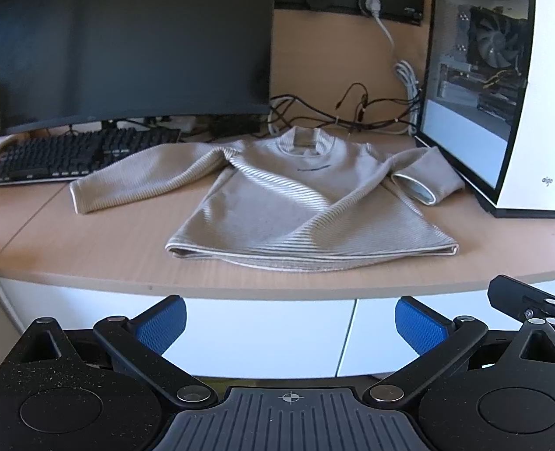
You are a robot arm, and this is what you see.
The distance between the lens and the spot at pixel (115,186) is 45.9 centimeters.
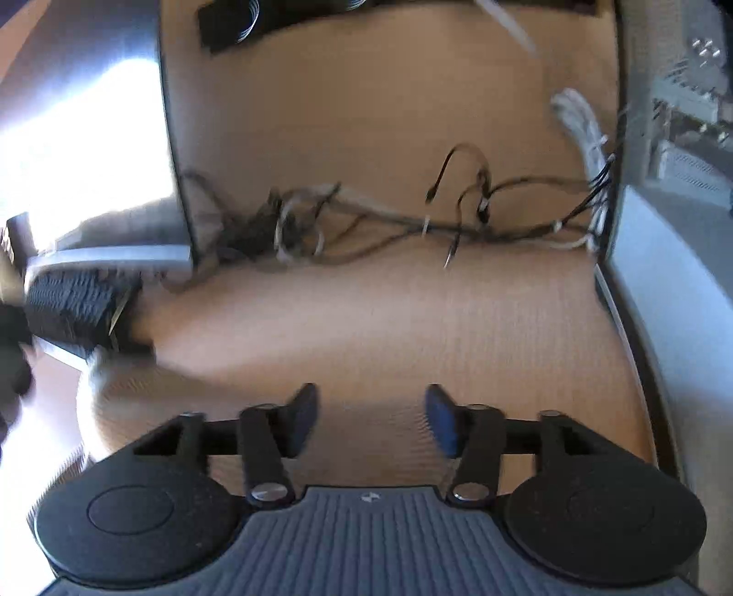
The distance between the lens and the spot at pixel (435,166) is 34.5 centimeters.
